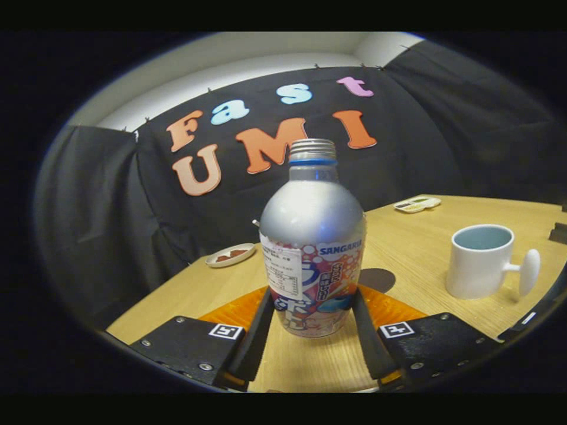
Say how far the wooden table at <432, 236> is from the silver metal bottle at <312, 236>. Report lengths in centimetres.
Straight line: 34.1 cm.
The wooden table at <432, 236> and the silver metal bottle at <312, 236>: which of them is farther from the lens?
I think the wooden table.
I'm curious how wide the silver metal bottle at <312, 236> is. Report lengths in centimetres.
About 5.8 cm across.
